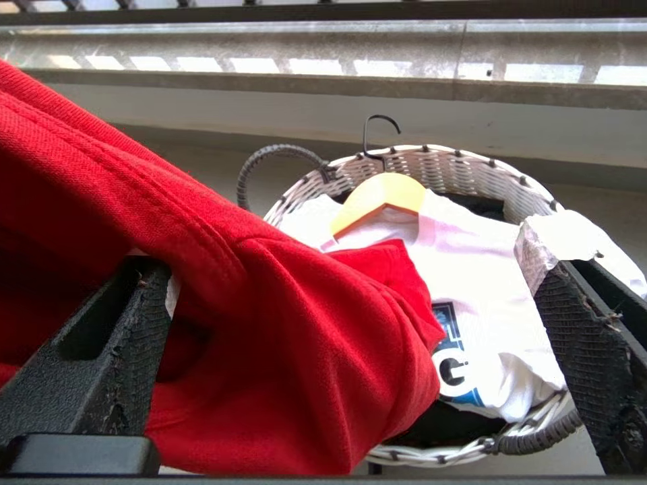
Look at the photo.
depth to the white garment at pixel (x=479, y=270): 450 millimetres
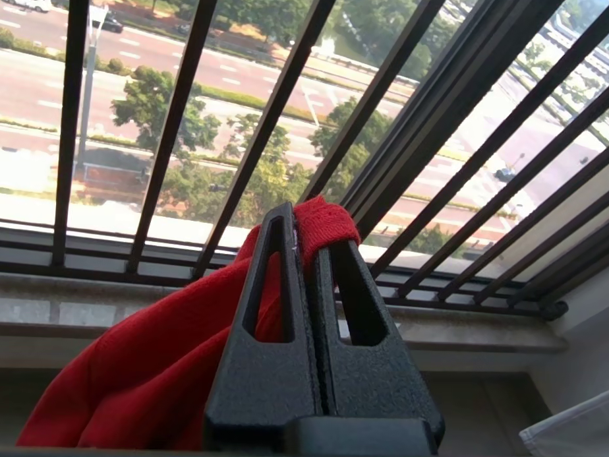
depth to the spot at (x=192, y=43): 494 millimetres
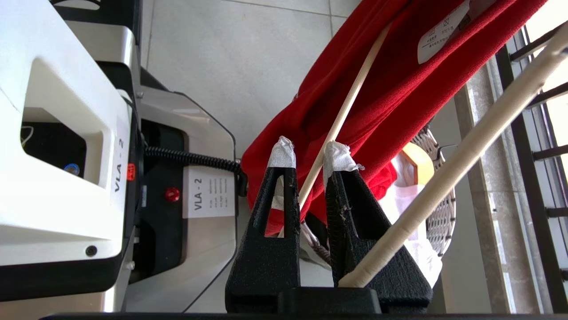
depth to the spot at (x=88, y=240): 289 millimetres
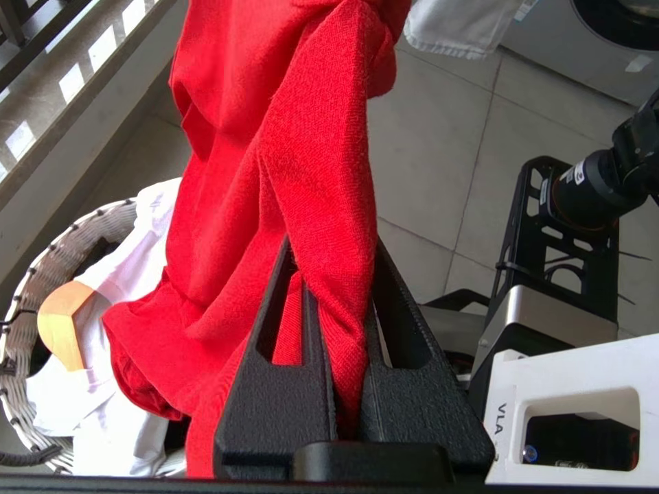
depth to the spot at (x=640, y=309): 1265 millimetres
